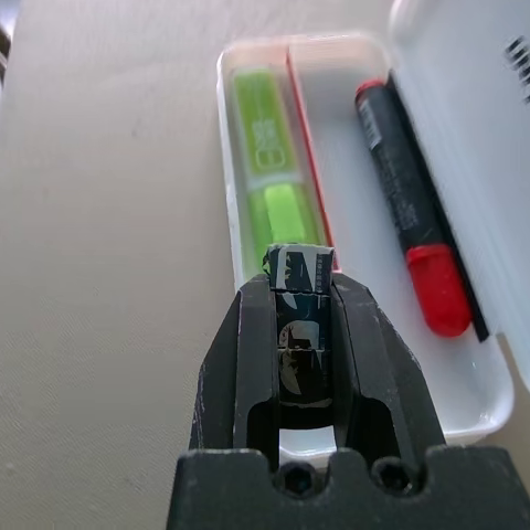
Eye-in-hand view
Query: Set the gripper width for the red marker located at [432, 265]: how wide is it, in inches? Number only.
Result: 0.6
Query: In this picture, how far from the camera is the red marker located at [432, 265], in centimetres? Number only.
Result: 16.7
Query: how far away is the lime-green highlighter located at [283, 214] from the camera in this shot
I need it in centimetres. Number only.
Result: 18.4
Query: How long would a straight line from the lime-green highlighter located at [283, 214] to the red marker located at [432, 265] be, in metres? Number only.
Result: 0.063
